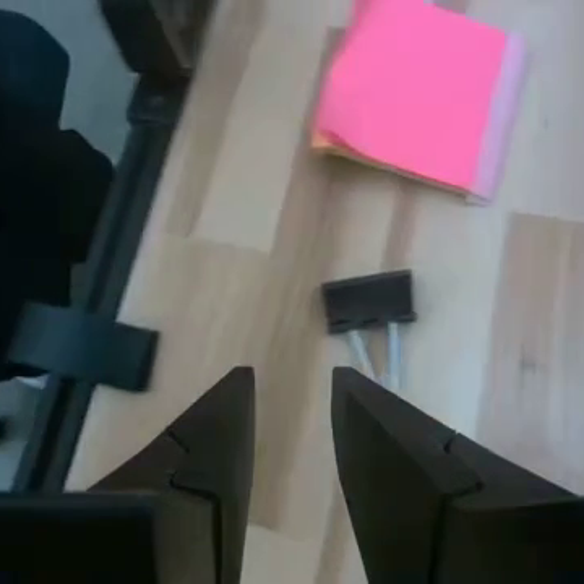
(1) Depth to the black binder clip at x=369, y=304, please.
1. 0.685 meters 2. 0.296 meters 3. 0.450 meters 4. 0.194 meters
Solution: 4.
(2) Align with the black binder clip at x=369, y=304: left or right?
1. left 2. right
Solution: 2.
